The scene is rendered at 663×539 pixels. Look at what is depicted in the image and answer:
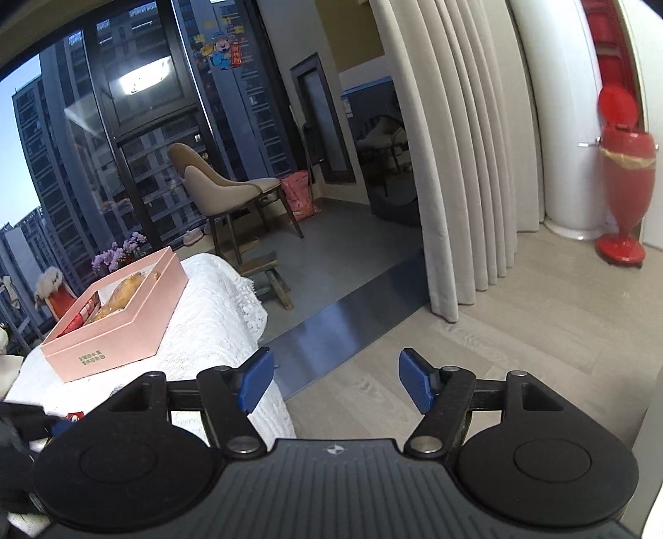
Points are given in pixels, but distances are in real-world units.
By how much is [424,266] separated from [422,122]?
0.720 m

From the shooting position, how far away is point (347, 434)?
0.716m

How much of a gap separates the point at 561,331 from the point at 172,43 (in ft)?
9.220

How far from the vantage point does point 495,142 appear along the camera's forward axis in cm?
82.8

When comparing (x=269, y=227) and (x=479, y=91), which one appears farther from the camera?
(x=269, y=227)

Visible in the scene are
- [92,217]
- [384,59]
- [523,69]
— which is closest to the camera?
[523,69]

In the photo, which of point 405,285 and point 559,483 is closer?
point 559,483

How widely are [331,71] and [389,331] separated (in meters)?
1.536

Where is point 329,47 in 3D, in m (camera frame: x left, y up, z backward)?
(0.029, 1.362, -1.433)

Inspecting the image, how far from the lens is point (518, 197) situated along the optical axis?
3.668ft

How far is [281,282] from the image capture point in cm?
137.4

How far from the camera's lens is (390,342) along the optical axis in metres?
0.954

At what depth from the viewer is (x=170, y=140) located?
188.2 centimetres

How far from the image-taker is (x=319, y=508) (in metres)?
0.040

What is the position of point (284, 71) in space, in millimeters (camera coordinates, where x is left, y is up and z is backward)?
(385, 1592, -1956)

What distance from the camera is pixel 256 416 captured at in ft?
0.728

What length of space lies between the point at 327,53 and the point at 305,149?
0.852 metres

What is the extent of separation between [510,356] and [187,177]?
1760mm

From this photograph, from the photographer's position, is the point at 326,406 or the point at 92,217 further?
the point at 92,217

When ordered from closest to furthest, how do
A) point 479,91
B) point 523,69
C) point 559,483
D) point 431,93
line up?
point 559,483
point 431,93
point 479,91
point 523,69

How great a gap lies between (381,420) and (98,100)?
2521 millimetres

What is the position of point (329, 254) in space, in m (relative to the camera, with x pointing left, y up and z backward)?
(0.027, 0.141, -1.649)

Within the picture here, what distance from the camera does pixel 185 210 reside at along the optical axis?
213.1cm
